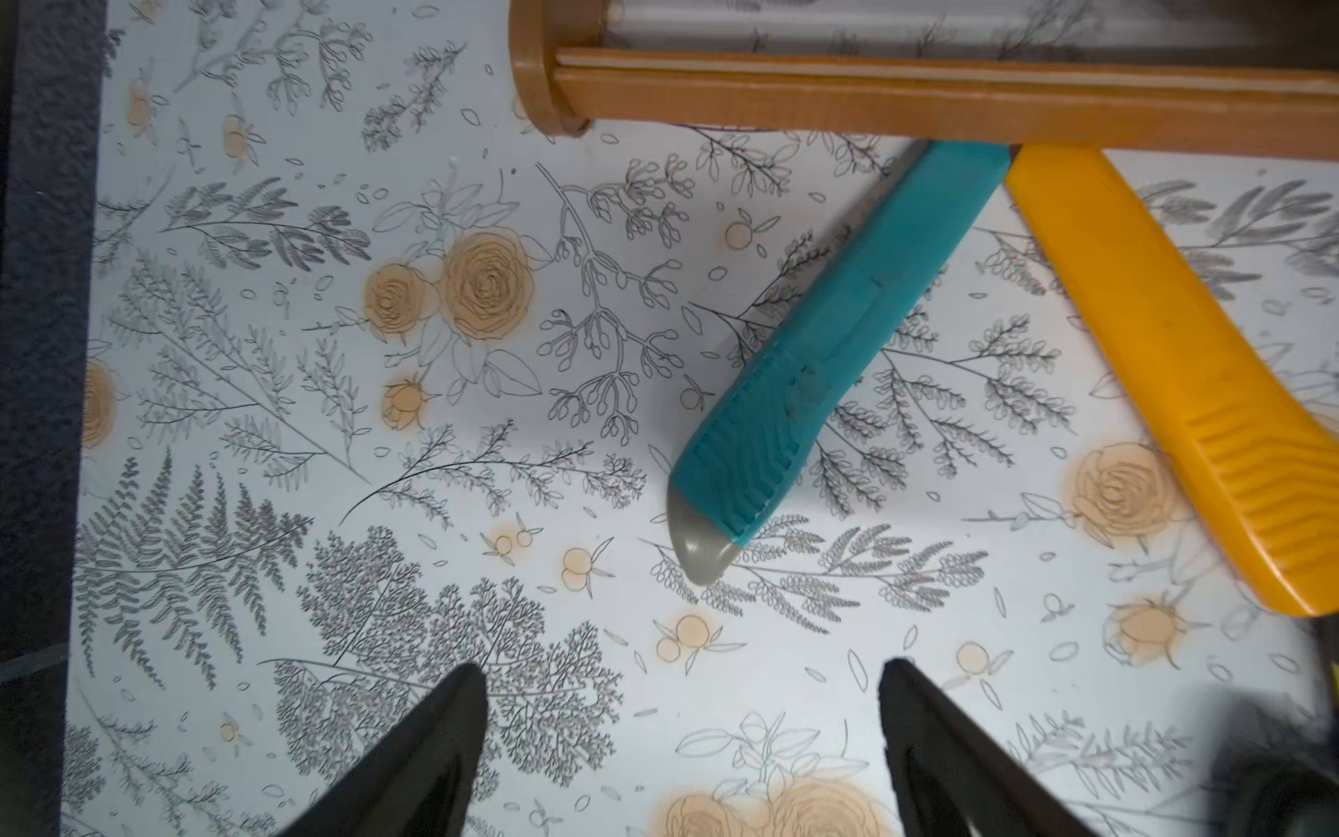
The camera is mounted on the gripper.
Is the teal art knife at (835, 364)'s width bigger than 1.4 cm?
Yes
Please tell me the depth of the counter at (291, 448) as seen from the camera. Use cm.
Around 20.0 cm.
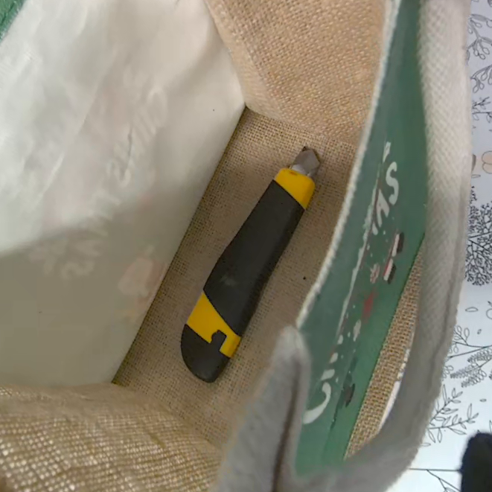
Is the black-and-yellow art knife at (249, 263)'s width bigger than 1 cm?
Yes
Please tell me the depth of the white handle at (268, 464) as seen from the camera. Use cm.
Around 9.1 cm.
